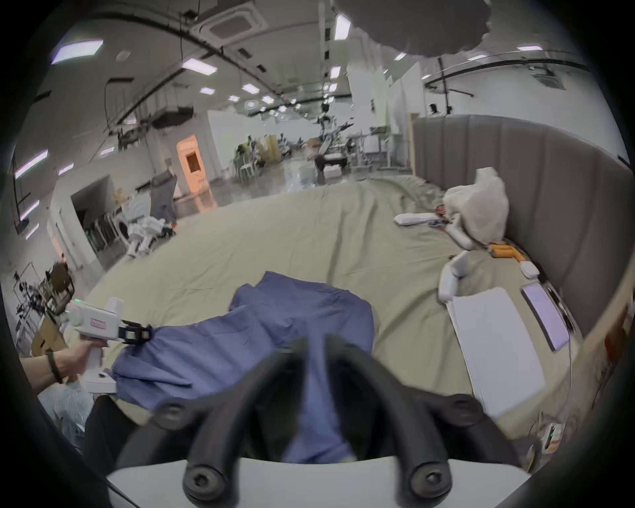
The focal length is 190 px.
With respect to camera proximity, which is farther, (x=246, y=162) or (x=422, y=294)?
(x=246, y=162)

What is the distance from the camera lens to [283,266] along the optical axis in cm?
46.2

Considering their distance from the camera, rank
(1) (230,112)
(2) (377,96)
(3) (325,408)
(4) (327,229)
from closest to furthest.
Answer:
(3) (325,408), (4) (327,229), (2) (377,96), (1) (230,112)

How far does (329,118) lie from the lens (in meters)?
3.247

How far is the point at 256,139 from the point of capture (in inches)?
230.86

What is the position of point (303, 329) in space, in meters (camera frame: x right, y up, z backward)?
(-0.023, -0.121, -0.288)

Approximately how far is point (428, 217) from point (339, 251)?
1.038 feet

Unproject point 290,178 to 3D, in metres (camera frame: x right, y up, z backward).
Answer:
(-0.614, 1.683, -3.923)

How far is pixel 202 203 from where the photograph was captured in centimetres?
399.1

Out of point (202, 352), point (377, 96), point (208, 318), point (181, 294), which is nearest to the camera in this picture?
point (202, 352)

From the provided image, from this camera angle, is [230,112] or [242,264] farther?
[230,112]

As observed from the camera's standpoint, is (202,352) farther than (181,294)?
No

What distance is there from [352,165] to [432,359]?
4167mm

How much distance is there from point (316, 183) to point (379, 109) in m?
2.238

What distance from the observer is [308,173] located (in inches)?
155.98

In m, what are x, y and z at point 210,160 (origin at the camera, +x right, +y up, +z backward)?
(-3.962, 3.474, -5.649)

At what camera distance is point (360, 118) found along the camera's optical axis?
4389 millimetres

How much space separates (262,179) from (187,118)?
459.5cm

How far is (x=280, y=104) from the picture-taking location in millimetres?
5353

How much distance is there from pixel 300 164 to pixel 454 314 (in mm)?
5751

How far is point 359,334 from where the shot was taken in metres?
0.272

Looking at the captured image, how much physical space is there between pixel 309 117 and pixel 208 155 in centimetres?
393.2

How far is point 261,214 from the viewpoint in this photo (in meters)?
0.808
